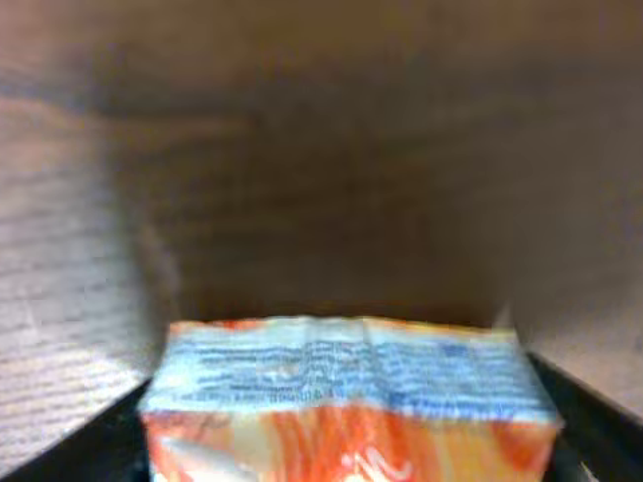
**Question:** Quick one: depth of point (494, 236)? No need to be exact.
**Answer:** 90 mm

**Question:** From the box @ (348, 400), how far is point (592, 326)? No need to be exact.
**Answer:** 67 mm

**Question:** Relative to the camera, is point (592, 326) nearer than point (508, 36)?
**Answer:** no

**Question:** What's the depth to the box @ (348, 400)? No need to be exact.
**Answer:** 68 mm

